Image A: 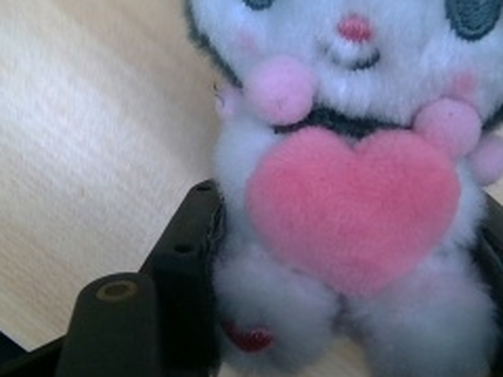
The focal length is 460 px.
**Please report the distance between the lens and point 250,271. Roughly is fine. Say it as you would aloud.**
eight centimetres

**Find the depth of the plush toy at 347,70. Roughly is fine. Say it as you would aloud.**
seven centimetres

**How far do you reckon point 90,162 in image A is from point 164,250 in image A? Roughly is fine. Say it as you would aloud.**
eight centimetres

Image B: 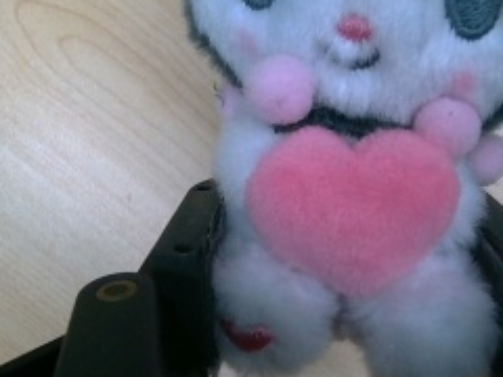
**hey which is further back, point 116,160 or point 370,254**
point 116,160

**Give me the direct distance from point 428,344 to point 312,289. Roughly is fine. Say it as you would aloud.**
two centimetres

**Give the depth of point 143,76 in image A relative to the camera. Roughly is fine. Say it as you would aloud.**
fourteen centimetres

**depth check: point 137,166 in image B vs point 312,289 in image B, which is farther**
point 137,166 in image B

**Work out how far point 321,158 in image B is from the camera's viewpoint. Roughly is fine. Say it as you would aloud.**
seven centimetres

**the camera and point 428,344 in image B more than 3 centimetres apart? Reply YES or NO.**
YES

